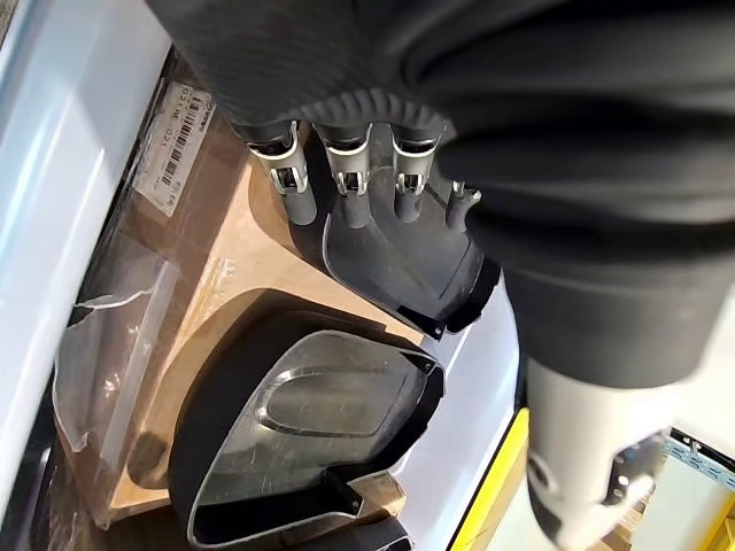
Input: Is distance camera to the point at (45, 222) smaller than 7.3 centimeters? Answer in JSON.
Output: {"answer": false}
Input: How much further away from here is the point at (440, 440) than the point at (347, 71)? In centimetres, please. Answer in JSON.
Output: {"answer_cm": 40.7}
Input: Could you estimate how much farther the point at (140, 392) is from the camera than the point at (40, 142)? In centimetres, please. Answer in JSON.
Output: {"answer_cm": 13.0}
Input: What distance separates the point at (662, 442) from the camera? In centimetres, please. Answer in JSON.
Output: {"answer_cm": 6.1}
